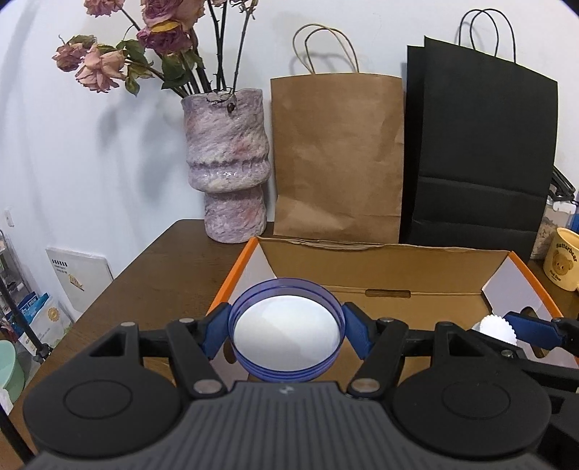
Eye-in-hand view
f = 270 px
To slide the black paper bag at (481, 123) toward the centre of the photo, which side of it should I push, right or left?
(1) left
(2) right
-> (2)
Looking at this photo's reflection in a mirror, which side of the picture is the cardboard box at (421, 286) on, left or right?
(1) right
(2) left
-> (2)
